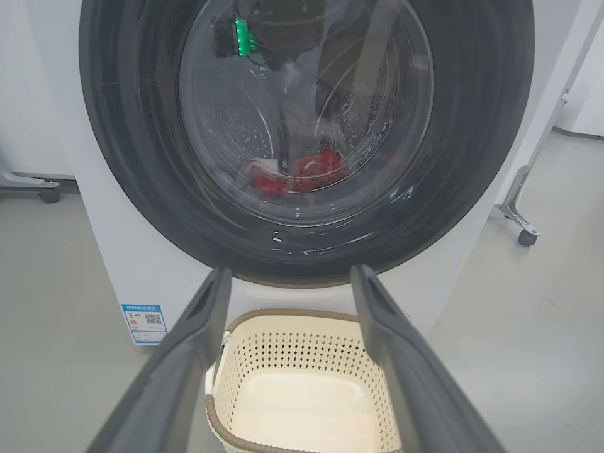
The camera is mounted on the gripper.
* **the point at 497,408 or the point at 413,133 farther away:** The point at 497,408.
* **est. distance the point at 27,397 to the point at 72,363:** 74 millimeters.
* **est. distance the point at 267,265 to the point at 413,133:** 263 millimeters.
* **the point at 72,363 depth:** 478 millimeters.
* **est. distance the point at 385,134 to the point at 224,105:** 224 millimeters.
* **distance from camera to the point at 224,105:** 403 millimeters.
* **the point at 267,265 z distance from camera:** 438 millimeters.
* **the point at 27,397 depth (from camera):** 417 millimeters.
